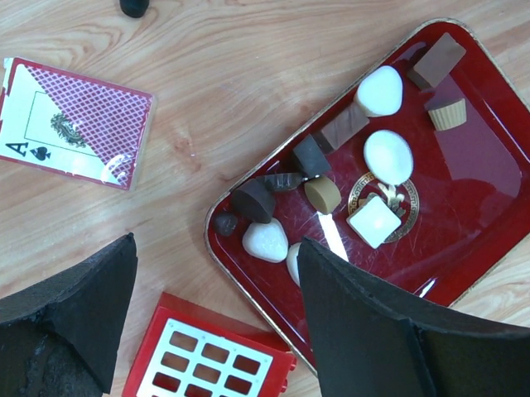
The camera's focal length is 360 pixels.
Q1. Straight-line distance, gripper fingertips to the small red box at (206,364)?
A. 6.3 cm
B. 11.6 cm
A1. B

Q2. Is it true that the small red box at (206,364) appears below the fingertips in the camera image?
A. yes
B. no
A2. A

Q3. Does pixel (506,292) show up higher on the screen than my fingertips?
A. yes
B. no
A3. B

